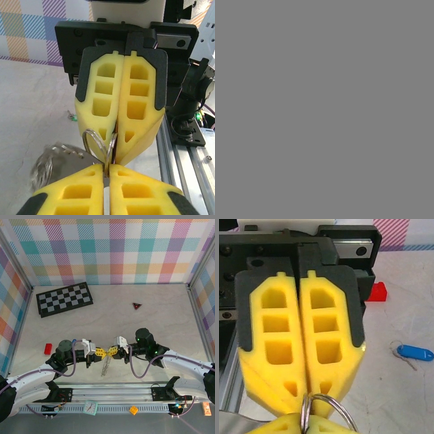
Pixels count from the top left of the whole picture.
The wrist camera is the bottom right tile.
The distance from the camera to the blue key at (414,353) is 365 mm.
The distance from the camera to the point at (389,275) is 540 mm.
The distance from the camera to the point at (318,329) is 110 mm.
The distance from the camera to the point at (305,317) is 106 mm.
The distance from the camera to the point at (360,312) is 113 mm.
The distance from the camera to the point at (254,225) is 137 mm.
